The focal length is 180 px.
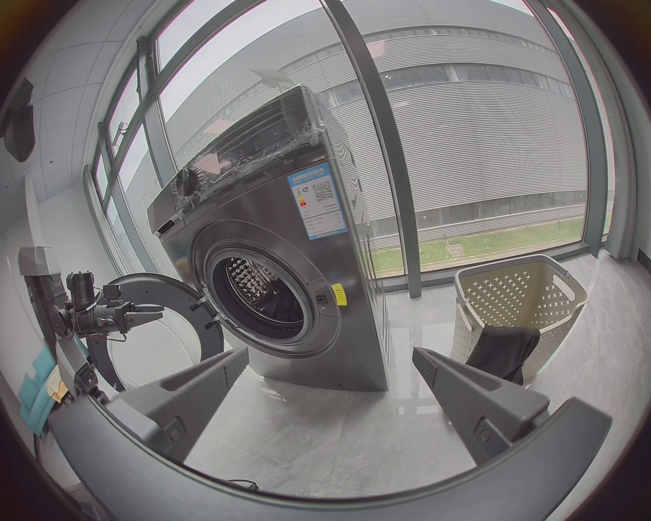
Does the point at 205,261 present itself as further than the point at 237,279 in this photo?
No

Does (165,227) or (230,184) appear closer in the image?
(230,184)

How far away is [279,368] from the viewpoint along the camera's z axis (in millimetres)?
602

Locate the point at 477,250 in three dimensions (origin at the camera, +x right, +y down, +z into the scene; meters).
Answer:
(0.854, -0.054, 0.802)

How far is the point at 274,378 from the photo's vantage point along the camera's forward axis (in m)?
0.673

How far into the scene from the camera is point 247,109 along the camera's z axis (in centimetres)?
76.3

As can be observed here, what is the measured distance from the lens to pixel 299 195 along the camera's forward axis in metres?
0.264

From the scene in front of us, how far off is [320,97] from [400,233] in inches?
28.68

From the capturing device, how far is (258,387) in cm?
67.2

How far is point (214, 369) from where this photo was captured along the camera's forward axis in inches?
2.49

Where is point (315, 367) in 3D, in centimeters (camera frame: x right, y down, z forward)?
(-3.2, 34.7, 51.5)

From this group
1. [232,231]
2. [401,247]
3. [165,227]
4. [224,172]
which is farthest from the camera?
[401,247]

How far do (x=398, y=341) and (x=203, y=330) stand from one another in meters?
0.756

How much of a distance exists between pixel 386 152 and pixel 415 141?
178 millimetres

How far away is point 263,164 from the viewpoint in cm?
24.5

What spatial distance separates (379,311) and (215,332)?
51.1cm

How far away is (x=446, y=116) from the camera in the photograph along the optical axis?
550mm

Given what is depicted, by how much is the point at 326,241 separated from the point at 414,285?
0.751 meters

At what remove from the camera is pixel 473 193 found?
67.6 centimetres

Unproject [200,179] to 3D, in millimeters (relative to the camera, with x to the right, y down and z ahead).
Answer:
(-250, -160, 286)

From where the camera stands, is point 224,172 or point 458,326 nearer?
point 224,172

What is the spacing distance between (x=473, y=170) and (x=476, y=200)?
150 mm

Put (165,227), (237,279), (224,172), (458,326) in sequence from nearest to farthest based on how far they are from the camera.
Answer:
1. (224,172)
2. (165,227)
3. (458,326)
4. (237,279)
